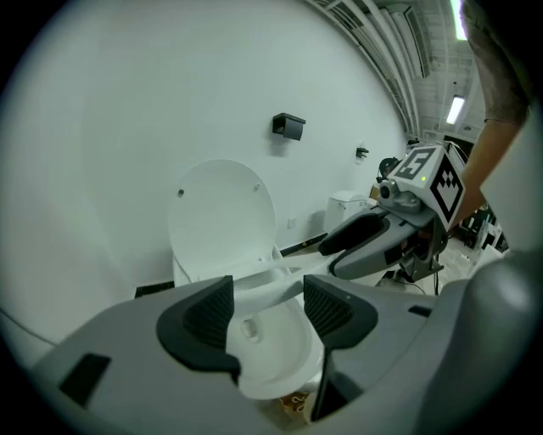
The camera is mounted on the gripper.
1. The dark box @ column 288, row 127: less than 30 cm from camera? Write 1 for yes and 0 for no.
0
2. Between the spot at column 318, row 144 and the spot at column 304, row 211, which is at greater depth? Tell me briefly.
Probably the spot at column 304, row 211.
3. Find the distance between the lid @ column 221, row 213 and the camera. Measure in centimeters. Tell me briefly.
The camera is 41.2 cm from the lid @ column 221, row 213.
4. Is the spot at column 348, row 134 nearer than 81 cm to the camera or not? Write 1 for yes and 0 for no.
0
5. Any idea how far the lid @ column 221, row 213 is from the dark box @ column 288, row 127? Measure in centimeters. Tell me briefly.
Roughly 59.0 cm in a straight line.
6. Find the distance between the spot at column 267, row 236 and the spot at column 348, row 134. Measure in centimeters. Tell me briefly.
~129.5 cm
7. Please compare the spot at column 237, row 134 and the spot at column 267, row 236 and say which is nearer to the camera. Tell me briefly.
the spot at column 267, row 236
